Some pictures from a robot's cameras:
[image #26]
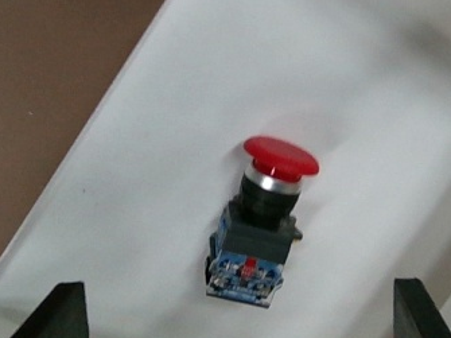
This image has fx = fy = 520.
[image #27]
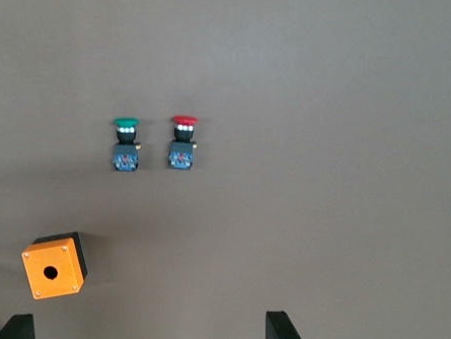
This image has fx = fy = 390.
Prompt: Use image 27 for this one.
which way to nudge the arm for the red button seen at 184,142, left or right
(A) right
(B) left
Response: (A) right

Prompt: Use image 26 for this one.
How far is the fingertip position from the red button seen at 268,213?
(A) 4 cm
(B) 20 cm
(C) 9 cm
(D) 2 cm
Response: (C) 9 cm

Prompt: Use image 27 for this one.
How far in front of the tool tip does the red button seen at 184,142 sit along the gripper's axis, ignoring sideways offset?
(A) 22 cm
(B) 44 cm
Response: (B) 44 cm

